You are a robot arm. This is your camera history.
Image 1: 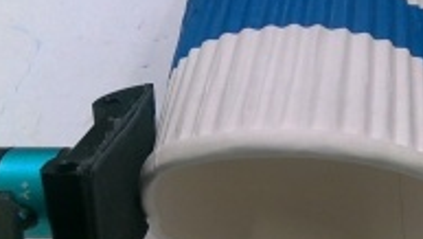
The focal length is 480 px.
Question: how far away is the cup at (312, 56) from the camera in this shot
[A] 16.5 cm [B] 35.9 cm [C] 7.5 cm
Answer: C

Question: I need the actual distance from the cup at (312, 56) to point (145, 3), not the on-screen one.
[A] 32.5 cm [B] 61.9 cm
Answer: A

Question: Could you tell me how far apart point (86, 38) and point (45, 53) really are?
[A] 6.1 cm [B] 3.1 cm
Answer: B

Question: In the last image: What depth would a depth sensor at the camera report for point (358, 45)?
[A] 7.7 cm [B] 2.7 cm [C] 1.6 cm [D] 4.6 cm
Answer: A

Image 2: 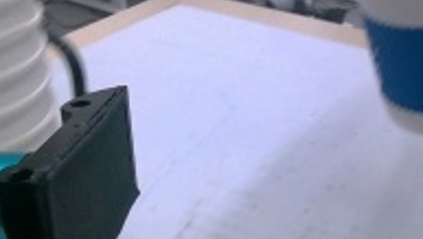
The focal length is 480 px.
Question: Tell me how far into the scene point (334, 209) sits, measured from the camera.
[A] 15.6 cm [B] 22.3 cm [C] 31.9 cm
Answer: C

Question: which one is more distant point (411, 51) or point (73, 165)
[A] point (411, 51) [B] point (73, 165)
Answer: A

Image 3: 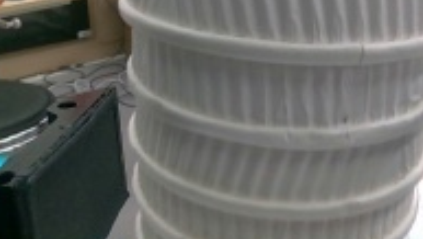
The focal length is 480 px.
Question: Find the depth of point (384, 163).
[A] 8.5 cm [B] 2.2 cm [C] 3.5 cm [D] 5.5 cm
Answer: A

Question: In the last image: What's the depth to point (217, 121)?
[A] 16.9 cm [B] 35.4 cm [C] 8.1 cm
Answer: C

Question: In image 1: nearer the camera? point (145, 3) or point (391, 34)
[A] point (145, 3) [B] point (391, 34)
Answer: B

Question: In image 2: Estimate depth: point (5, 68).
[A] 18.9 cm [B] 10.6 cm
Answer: A

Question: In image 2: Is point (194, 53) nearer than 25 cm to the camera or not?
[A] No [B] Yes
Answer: A

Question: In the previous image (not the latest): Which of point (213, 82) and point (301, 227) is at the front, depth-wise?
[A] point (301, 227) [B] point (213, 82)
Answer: A

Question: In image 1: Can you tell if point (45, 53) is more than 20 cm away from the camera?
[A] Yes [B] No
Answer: A

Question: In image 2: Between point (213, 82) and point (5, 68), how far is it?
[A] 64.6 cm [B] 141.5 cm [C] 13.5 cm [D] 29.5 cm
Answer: D

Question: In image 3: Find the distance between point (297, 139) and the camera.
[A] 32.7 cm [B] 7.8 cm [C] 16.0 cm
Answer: B

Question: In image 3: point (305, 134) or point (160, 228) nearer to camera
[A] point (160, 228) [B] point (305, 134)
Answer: B

